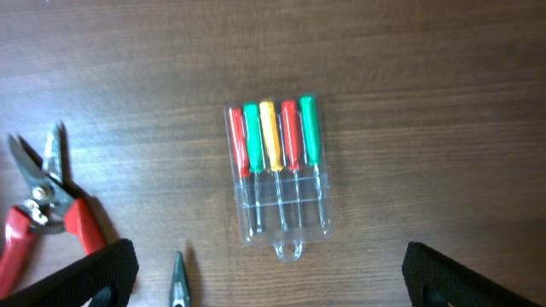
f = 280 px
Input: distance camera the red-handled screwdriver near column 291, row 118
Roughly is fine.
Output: around 21 cm
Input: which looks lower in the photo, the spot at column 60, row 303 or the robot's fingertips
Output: the spot at column 60, row 303
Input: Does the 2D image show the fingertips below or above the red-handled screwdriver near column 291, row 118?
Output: below
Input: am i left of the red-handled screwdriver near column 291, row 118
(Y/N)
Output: Y
